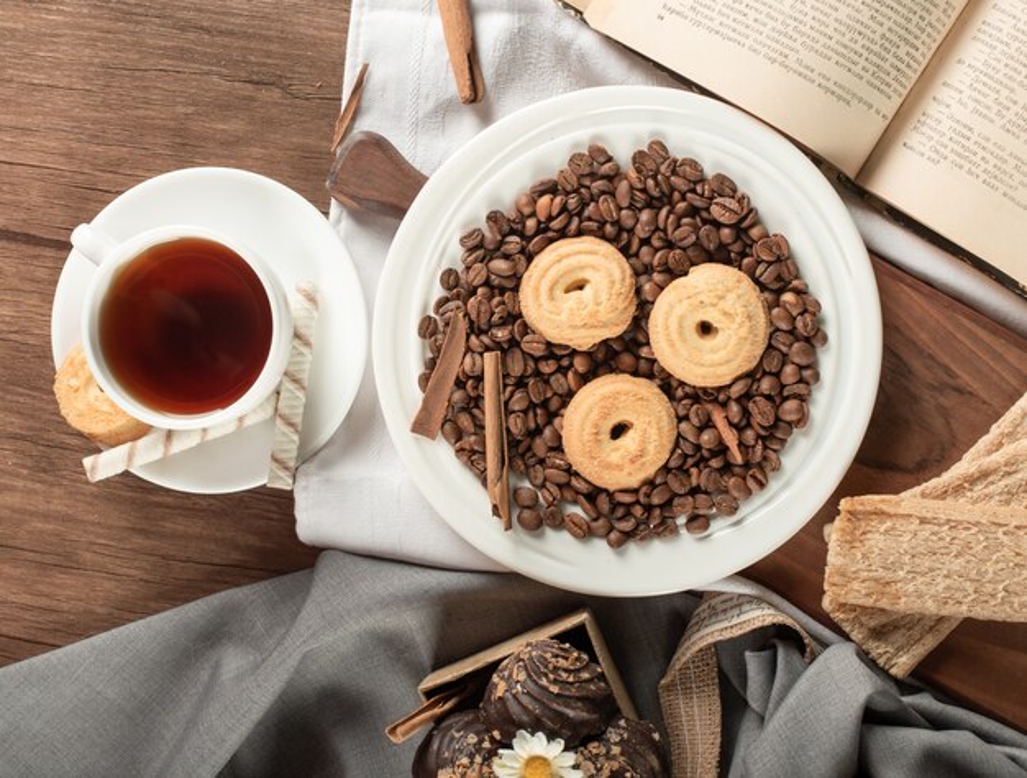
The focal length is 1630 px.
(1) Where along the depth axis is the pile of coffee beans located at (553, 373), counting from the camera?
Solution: 78.6 centimeters
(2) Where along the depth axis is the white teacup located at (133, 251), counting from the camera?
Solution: 74.9 centimeters
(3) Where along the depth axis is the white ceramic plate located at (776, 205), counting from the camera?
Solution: 77.3 centimeters
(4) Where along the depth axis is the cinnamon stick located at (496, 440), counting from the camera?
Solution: 77.9 centimeters
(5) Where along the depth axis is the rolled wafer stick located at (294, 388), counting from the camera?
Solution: 77.3 centimeters
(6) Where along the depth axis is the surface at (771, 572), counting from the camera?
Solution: 81.4 centimeters
